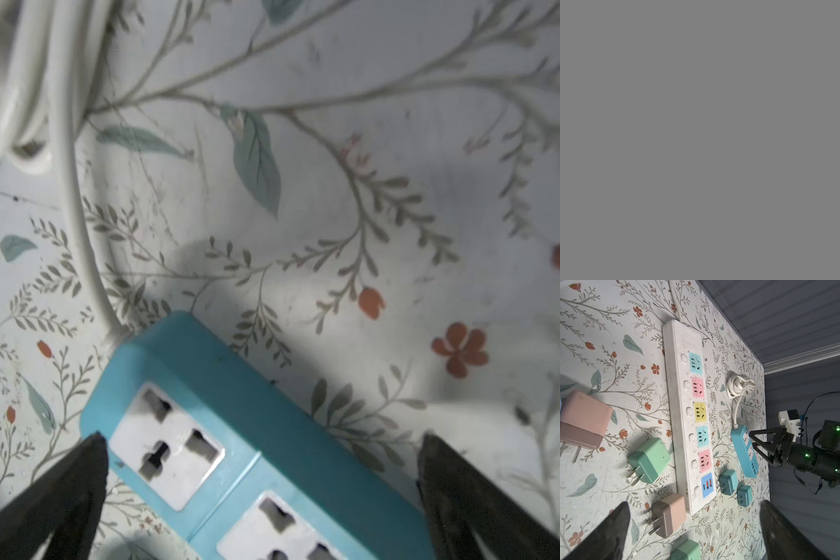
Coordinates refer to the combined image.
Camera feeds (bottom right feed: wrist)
left or right of the jaws: the pink plug located at (581, 420)
Answer in a sentence.
Answer: The answer is left.
If we only count the gripper's forward direction, how far is the pink plug located at (581, 420) from the fingertips? (in inches) Tell me briefly.
Answer: The pink plug located at (581, 420): 2.9 in.
Give the up/down error between the gripper's forward axis and the pink plug located at (581, 420), measured in the wrist camera view. (in inches) Tell me briefly.
Answer: Just 0.8 in up.
